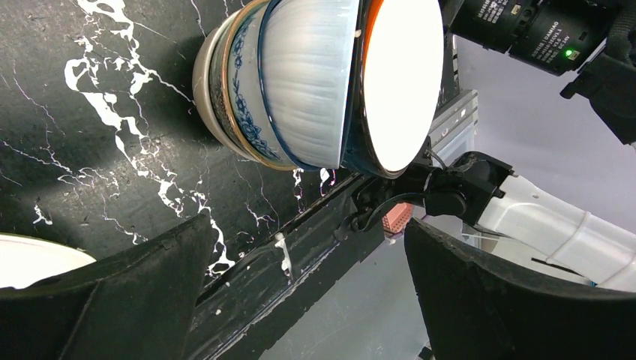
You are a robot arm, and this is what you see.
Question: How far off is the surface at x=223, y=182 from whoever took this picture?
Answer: Roughly 30.4 cm.

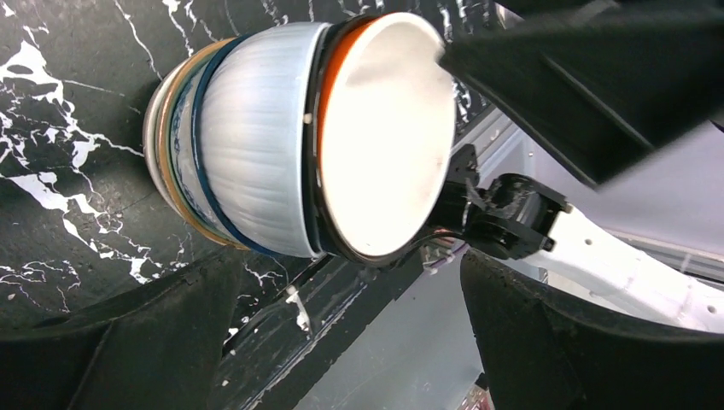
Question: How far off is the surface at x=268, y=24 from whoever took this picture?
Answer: Roughly 28.5 cm.

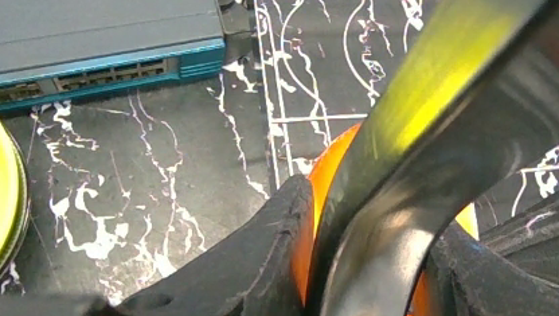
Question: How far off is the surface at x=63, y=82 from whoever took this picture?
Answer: Roughly 32.6 cm.

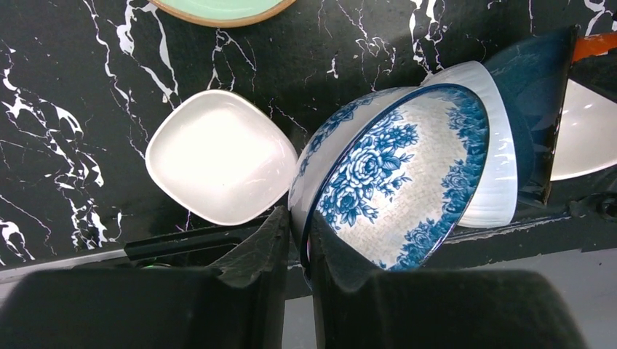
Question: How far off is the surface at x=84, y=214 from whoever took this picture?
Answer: Roughly 31.1 cm.

